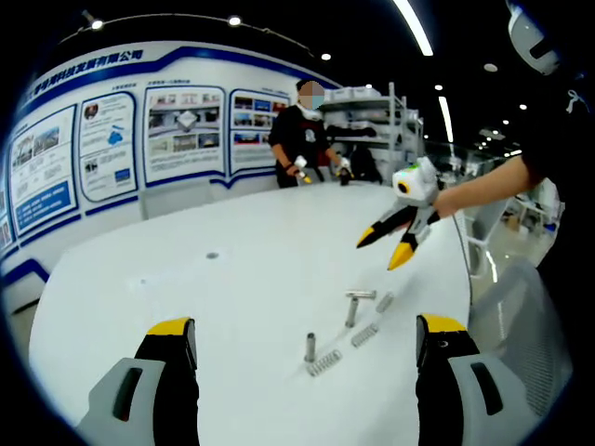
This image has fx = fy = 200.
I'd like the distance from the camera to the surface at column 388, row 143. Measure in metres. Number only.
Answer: 2.084
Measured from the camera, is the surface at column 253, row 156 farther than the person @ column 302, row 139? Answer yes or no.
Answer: yes
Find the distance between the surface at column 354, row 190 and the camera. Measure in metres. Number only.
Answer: 1.431
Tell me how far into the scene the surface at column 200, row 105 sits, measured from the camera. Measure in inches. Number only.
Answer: 64.6
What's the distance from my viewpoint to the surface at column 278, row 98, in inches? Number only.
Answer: 91.8
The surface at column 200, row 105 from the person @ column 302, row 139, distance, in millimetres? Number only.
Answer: 1292
